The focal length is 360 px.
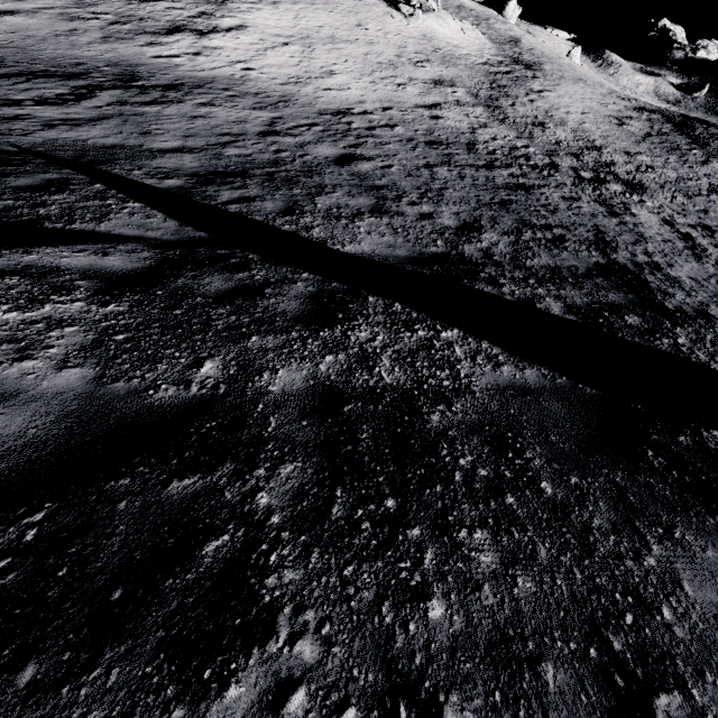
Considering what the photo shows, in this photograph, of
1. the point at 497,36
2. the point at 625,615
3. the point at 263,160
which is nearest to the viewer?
the point at 625,615

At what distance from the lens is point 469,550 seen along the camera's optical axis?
1.88 meters

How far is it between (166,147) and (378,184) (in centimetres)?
599

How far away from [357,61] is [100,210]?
23582mm

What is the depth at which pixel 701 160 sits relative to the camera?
2202cm

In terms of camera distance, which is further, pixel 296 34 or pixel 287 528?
pixel 296 34

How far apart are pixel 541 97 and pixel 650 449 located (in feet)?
107

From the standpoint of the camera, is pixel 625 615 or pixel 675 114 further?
pixel 675 114

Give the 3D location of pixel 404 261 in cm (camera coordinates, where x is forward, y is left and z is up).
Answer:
(628, -79, 170)

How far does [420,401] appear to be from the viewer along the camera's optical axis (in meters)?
3.09

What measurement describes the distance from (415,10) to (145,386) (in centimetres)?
4129

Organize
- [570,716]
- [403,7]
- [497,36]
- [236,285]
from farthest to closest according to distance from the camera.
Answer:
[497,36] → [403,7] → [236,285] → [570,716]

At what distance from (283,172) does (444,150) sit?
8.14 meters

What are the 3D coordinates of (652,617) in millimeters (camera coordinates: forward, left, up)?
(1725, -1409, -1242)

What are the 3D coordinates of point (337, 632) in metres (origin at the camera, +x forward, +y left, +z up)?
(1.44, 0.09, -1.10)

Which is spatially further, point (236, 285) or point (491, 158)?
point (491, 158)

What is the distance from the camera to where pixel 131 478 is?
1915 millimetres

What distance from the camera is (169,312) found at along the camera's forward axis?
3564 mm

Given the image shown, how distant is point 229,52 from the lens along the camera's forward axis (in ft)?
61.3

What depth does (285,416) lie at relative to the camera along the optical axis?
8.50 feet

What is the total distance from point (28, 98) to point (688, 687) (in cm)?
1812

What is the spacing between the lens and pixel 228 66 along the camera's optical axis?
17.4 meters

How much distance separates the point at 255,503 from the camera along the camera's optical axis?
6.27 ft
